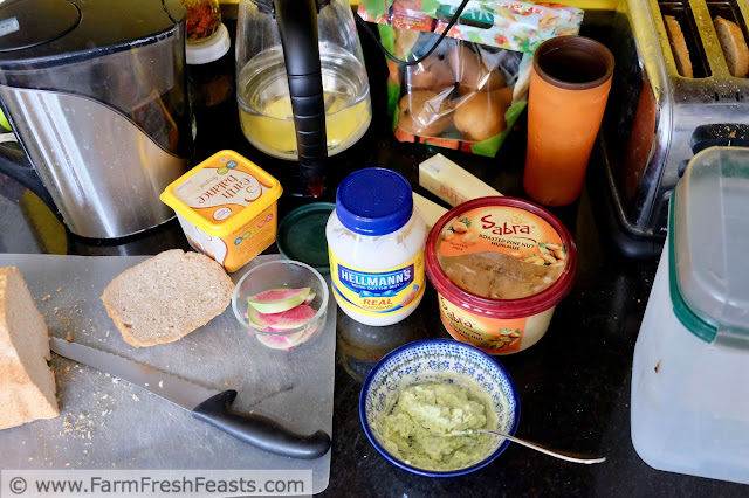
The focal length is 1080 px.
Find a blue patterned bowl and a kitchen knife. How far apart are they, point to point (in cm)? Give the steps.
Blue patterned bowl: at (444, 371), depth ≈ 103.1 cm
Kitchen knife: at (199, 402), depth ≈ 104.4 cm
Difference in the image plane ≈ 23.8 cm
Depth difference = 104.4 − 103.1 = 1.3 cm
Straight-line distance = √(difference in the image plane² + depth difference²) = √(23.8² + 1.3²) = 23.8 cm
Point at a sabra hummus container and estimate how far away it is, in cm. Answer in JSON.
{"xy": [500, 271], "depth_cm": 102.6}
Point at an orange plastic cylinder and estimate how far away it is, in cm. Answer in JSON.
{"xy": [564, 116], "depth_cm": 109.9}
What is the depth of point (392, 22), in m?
1.183
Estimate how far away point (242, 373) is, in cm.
107.9
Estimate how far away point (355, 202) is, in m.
0.995
